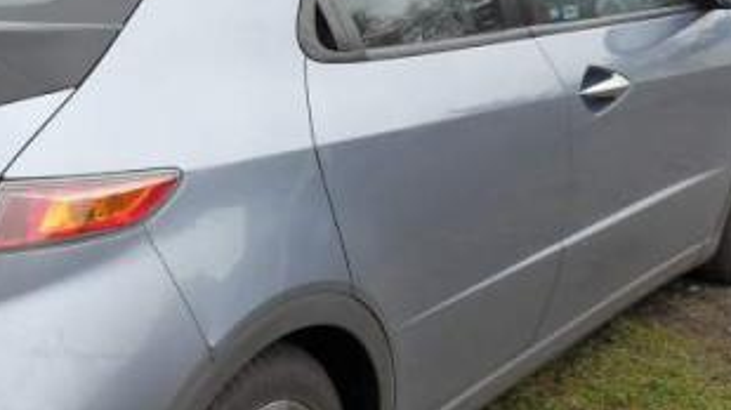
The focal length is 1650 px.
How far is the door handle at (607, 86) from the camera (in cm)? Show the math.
Edges: (580, 86), (630, 86)
Real size: about 11.0 cm
Apparent size = 630 - 580 = 50 px
Distance from the camera = focal length * real size / apparent size = 1650 * 11.0 / 50 = 363.0 cm
